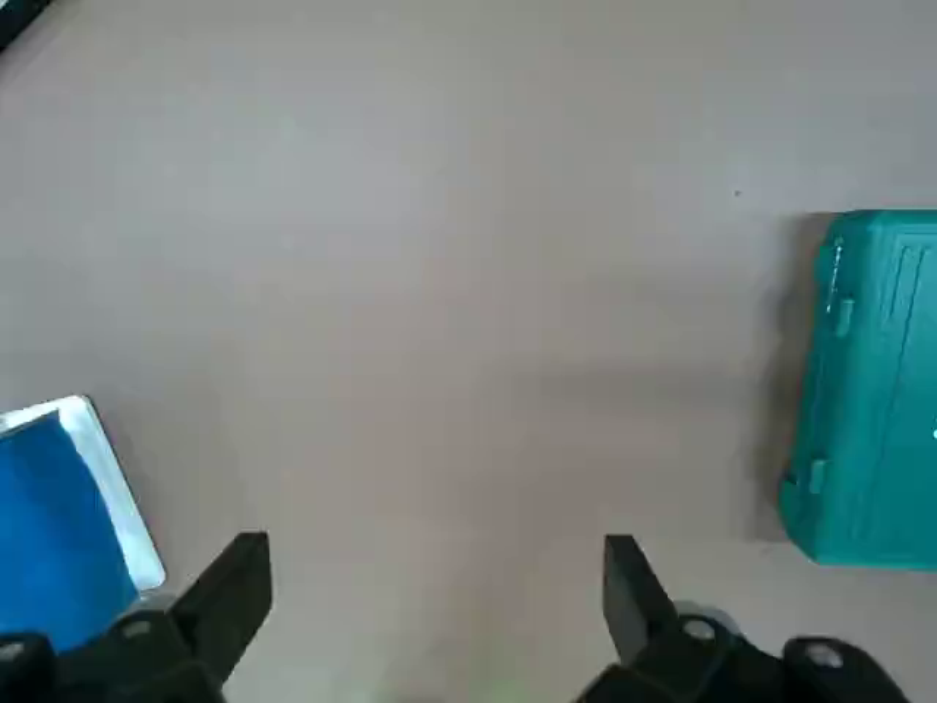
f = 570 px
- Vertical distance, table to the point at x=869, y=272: 7 cm
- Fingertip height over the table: 44 cm
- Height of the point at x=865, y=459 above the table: 8 cm
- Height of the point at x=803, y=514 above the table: 5 cm
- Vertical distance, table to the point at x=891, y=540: 8 cm
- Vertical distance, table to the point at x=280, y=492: 0 cm
